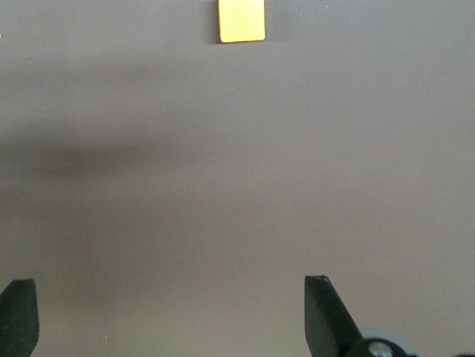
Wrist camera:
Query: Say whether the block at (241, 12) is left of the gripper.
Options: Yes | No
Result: No
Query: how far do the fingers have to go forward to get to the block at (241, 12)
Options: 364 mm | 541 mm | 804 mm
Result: 364 mm
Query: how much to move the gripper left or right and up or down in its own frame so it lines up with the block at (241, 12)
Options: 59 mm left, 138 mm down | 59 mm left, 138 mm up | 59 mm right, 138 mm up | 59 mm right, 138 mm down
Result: 59 mm right, 138 mm up
